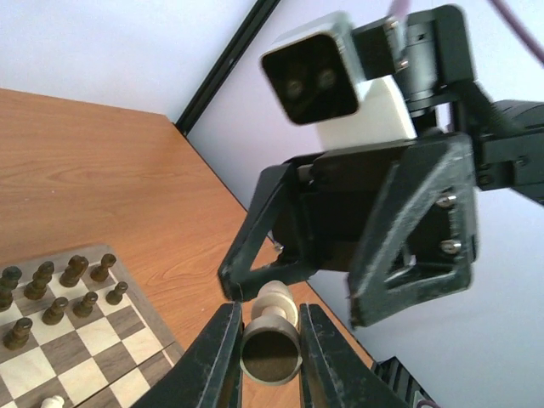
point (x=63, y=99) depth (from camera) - 58.2cm
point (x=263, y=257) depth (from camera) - 64.0cm
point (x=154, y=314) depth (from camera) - 36.6cm
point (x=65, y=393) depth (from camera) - 26.2cm
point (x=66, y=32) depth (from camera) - 50.4cm
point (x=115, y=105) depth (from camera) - 67.5cm
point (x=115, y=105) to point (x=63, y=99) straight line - 10.6cm
